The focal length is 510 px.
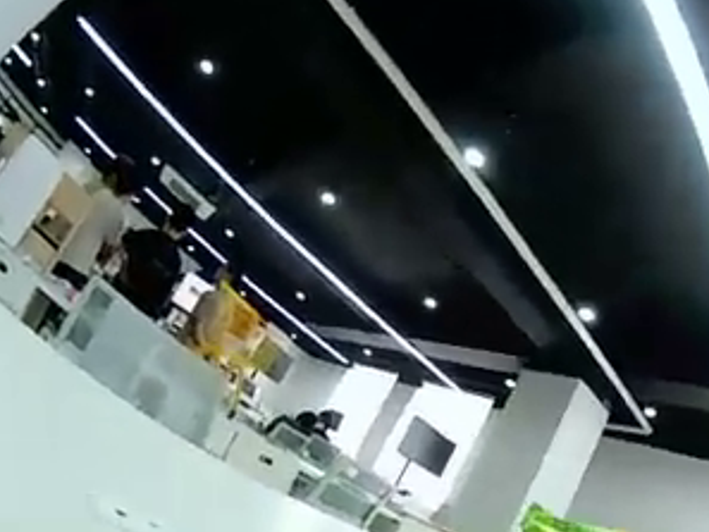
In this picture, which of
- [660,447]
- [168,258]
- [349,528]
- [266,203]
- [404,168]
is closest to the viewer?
[349,528]

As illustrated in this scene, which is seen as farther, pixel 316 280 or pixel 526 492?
pixel 316 280

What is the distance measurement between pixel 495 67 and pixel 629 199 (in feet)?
3.706

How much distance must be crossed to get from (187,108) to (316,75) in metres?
2.308

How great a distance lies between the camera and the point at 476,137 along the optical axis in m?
3.142

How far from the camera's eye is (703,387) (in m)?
3.455

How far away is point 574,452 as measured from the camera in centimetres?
406.0

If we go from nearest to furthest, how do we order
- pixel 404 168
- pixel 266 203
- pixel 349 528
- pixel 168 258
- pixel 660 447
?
1. pixel 349 528
2. pixel 168 258
3. pixel 404 168
4. pixel 660 447
5. pixel 266 203

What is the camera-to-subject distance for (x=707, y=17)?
1.583 metres

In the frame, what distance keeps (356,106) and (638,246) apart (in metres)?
2.231

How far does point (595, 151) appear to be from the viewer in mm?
2590

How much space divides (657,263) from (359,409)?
457.6cm

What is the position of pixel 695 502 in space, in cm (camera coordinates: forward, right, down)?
(370.4, 328.5, 231.5)

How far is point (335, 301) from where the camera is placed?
21.617 feet

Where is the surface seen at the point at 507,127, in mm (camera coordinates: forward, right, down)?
(2911, 864, -867)

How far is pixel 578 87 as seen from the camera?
2358mm

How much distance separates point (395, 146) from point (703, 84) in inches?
96.57

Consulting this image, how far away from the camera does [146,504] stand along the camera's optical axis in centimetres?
40.2

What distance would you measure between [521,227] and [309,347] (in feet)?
13.379

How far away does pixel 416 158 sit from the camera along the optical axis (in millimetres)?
3642

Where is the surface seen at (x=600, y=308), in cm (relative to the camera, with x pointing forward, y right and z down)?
(365.7, 195.0, 31.3)

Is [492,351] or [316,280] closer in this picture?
[492,351]

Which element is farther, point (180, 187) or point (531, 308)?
point (180, 187)
